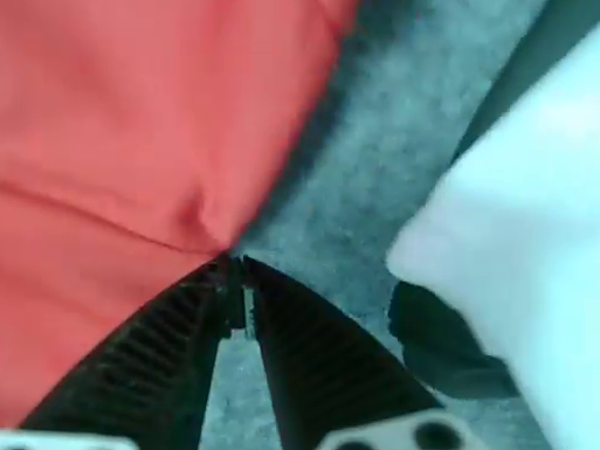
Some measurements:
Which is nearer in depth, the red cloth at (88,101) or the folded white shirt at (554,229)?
the folded white shirt
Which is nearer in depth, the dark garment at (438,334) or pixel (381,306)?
the dark garment at (438,334)
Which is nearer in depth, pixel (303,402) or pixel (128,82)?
pixel (303,402)
